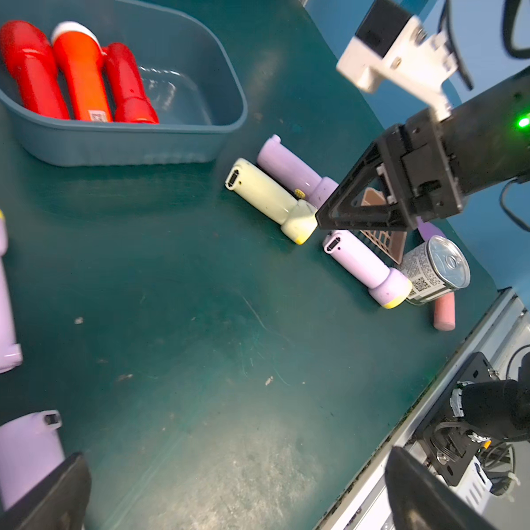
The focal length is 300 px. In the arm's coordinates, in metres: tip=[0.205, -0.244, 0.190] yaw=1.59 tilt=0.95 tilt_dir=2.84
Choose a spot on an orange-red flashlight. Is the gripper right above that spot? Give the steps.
Orange-red flashlight: at (81, 73)
Going straight down, the gripper lands at: (150, 426)
Offset right in the image ≈ -0.103 m
Offset up in the image ≈ 0.294 m
Image right, in the arm's axes = (cos(yaw), sin(yaw)) = (cos(1.59), sin(1.59)) = (-0.019, 1.000)
Image up, in the arm's axes = (-sin(yaw), cos(yaw)) = (-1.000, -0.019)
Move = offset right * image right + offset up * image up = -0.103 * (-0.019, 1.000) + 0.294 * (-1.000, -0.019) = (-0.292, -0.109) m
New position = tip + move = (0.205, -0.244) + (-0.292, -0.109) = (-0.087, -0.353) m
Length of the move = sqrt((-0.292)^2 + (-0.109)^2) = 0.312 m
Lined up (within 0.02 m)? 0.312 >= 0.02, so no
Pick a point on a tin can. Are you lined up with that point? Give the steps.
Tin can: at (431, 271)
Going straight down, the gripper lands at: (150, 426)
Offset right in the image ≈ 0.318 m
Offset up in the image ≈ 0.160 m
Image right, in the arm's axes = (cos(yaw), sin(yaw)) = (cos(1.59), sin(1.59)) = (-0.019, 1.000)
Image up, in the arm's axes = (-sin(yaw), cos(yaw)) = (-1.000, -0.019)
Move = offset right * image right + offset up * image up = 0.318 * (-0.019, 1.000) + 0.160 * (-1.000, -0.019) = (-0.166, 0.315) m
New position = tip + move = (0.205, -0.244) + (-0.166, 0.315) = (0.039, 0.071) m
Length of the move = sqrt((-0.166)^2 + 0.315^2) = 0.356 m
Lined up (within 0.02 m)? 0.356 >= 0.02, so no
